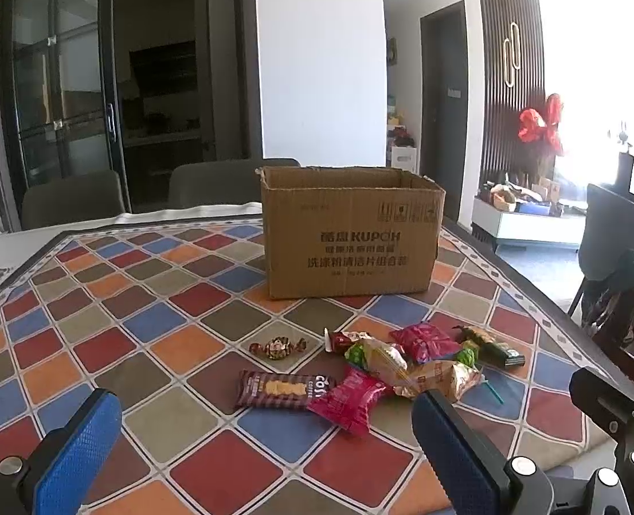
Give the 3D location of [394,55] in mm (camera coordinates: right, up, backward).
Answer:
(1045, 2539, -3872)

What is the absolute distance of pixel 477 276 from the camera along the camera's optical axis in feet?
1.806

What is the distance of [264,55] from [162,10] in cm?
248.6

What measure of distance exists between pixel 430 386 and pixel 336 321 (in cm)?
16.0

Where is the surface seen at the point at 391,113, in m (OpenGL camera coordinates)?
(0.964, 1.780, -4.074)

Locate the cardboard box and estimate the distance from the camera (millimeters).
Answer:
[351,234], 434 millimeters

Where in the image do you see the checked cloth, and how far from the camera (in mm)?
(179, 315), 424 mm

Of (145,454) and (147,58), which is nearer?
(145,454)

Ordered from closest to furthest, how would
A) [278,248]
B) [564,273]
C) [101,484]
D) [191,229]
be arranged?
[101,484], [278,248], [191,229], [564,273]

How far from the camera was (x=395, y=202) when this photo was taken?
0.423m

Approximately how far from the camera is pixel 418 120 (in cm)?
356.6

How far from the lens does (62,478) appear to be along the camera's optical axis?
54mm

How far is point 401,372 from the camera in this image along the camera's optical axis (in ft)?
0.955

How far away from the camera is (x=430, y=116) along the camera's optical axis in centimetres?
344.4

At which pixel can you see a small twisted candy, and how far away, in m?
[278, 347], 0.350 m

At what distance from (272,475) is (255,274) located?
34.2 cm

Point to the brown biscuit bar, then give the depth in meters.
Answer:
(285,389), 0.305 meters

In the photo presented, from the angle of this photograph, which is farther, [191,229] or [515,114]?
[515,114]

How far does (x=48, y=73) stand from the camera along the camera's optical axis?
1.293 metres

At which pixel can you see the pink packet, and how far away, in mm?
(348,399), 275 mm

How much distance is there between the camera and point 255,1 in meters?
1.277

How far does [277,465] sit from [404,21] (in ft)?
14.462
